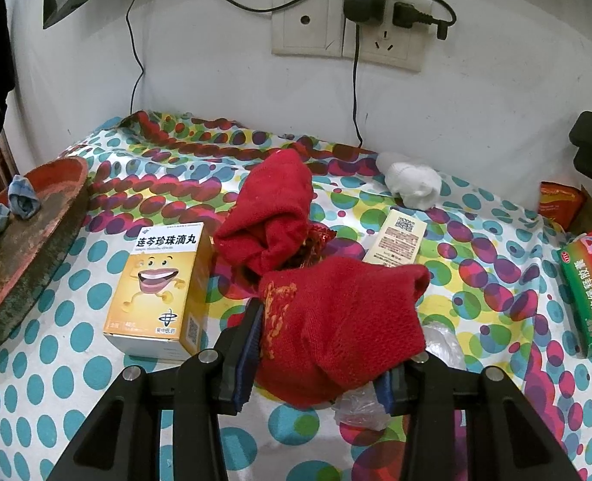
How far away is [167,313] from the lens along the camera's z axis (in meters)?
0.123

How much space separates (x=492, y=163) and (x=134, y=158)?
0.444 metres

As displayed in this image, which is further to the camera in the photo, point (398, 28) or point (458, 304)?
point (398, 28)

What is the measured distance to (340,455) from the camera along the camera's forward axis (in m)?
0.096

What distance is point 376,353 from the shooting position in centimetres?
7.0

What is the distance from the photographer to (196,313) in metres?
0.141

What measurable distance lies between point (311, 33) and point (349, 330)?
0.953 ft

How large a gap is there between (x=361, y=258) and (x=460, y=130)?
0.194m

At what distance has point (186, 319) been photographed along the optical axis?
0.413 feet

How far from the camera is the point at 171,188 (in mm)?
259

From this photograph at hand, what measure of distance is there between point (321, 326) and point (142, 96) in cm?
49.4

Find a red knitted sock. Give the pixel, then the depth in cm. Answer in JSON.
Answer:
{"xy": [339, 325], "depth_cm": 8.3}

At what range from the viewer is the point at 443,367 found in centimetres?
6.4

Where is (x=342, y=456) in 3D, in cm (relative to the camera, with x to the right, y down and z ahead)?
(2.0, 10.5, 9.6)

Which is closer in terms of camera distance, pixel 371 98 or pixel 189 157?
pixel 371 98

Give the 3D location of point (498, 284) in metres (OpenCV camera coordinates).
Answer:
(0.161, 0.036, 0.165)

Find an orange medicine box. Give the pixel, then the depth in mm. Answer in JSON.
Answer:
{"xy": [158, 285], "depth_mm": 135}

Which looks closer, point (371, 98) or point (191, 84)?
point (371, 98)

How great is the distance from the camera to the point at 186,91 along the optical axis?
335 mm

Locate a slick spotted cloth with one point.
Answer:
(76, 376)
